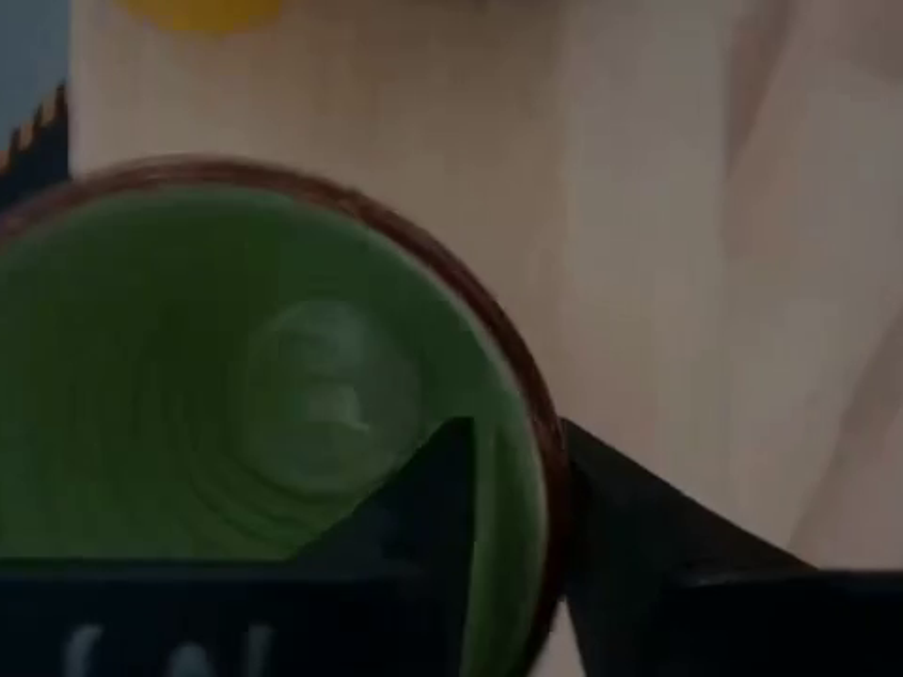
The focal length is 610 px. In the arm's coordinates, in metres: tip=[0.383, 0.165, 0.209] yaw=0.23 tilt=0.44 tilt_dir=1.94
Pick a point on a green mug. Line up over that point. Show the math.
Green mug: pixel (181, 356)
Going straight down, the gripper lands at: (511, 415)
Offset right in the picture ≈ -0.075 m
Offset up in the picture ≈ 0.020 m
Picture right, in the arm's axes = (cos(yaw), sin(yaw)) = (cos(0.23), sin(0.23)) = (0.974, 0.228)
Picture up, in the arm's axes = (-sin(yaw), cos(yaw)) = (-0.228, 0.974)
Move = offset right · picture right + offset up · picture up = -0.075 · (0.974, 0.228) + 0.020 · (-0.228, 0.974) = (-0.078, 0.002) m
Target = tip + move = (0.383, 0.165) + (-0.078, 0.002) = (0.305, 0.167) m
Distance to move = √((-0.078)² + 0.002²) = 0.078 m
Lined up before moving (within 0.02 m)? 0.078 ≥ 0.02, so no
